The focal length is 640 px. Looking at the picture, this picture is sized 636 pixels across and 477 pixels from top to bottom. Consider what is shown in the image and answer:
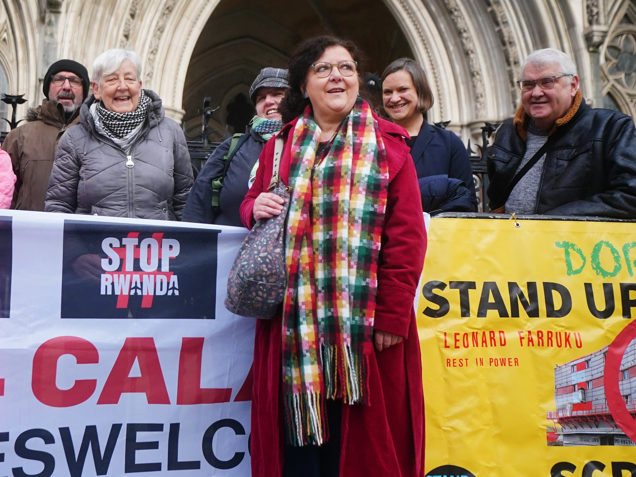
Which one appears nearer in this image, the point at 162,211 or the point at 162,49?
the point at 162,211

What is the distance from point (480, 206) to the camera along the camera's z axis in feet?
26.9

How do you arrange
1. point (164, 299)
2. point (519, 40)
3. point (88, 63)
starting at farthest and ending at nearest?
point (519, 40)
point (88, 63)
point (164, 299)

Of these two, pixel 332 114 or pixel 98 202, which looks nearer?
pixel 332 114

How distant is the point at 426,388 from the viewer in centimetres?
288

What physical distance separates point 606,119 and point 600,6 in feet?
29.0

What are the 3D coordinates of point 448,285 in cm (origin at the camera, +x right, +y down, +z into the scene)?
(62, 22, 303)

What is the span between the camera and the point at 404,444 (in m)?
2.38

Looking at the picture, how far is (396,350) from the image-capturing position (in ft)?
7.84

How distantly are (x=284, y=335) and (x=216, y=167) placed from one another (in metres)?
1.29

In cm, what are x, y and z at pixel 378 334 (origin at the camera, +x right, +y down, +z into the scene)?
(22, 35, 232)

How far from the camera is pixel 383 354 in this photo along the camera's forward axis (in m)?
2.38

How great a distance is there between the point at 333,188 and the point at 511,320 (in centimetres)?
122

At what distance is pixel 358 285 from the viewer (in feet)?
7.63

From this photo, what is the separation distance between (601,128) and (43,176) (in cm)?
312

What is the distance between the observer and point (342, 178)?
7.80 ft

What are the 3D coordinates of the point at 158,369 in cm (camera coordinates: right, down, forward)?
(-73, 60, 288)

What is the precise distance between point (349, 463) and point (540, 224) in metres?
1.56

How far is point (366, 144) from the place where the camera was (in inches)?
94.8

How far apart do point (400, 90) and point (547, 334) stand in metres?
1.44

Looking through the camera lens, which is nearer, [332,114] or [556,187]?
[332,114]

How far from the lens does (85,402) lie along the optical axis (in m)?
2.76

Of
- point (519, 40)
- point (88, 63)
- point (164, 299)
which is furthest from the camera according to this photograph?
point (519, 40)
